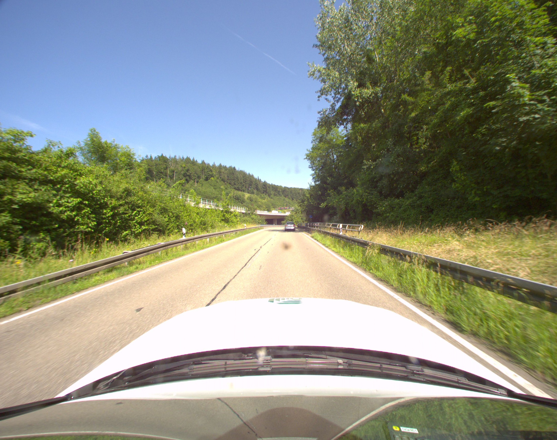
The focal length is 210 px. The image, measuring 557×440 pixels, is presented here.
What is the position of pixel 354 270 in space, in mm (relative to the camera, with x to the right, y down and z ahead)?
(2188, 1559, 6342)

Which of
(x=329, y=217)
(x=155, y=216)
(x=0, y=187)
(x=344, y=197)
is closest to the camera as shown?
(x=0, y=187)

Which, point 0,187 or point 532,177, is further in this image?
point 532,177

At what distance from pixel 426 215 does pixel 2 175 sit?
17.9 meters

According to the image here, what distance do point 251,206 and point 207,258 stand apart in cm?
5138

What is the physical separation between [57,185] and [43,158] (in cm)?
91

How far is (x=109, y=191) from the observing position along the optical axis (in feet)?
31.2

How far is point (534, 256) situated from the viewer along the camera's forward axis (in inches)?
181

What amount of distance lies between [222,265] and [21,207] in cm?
564

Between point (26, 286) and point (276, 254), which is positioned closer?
point (26, 286)

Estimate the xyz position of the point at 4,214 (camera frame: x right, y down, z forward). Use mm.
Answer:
(-7184, -114, 5395)

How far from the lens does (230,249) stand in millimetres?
11634

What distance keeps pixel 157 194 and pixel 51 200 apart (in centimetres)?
803

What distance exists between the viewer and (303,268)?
6727 millimetres

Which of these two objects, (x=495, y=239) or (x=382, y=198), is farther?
(x=382, y=198)

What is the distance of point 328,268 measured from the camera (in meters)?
6.70

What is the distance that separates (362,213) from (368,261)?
14.0m

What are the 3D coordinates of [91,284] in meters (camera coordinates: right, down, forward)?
(-4.73, 1.61, 5.16)

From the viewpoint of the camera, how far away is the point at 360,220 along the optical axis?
19.9 meters

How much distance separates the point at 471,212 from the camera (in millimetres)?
10645

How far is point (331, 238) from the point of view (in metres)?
13.3

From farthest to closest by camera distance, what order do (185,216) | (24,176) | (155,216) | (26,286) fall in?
(185,216) → (155,216) → (24,176) → (26,286)

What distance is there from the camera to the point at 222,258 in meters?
8.83
